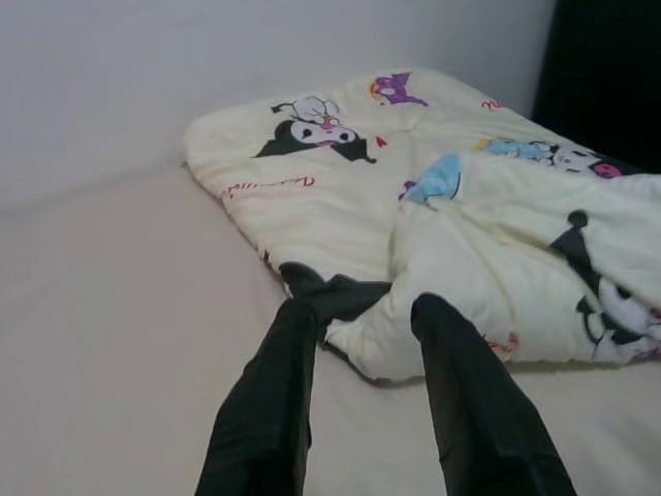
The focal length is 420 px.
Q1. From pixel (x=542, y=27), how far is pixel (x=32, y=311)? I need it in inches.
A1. Around 50.4 in

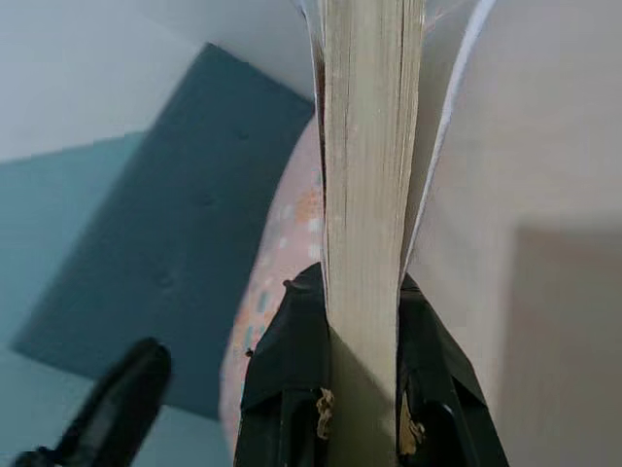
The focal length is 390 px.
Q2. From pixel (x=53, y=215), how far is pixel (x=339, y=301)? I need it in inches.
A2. Around 38.4 in

